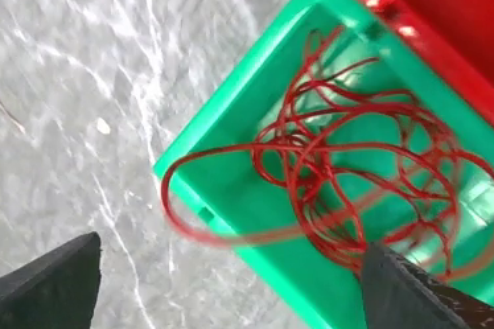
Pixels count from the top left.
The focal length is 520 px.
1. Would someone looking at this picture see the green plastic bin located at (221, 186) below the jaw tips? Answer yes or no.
No.
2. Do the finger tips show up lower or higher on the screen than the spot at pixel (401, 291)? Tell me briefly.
In the image, the finger tips appear higher than the spot at pixel (401, 291).
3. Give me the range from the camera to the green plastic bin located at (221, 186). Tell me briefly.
Maybe 25.8 centimeters.
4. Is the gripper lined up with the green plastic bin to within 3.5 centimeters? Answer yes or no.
no
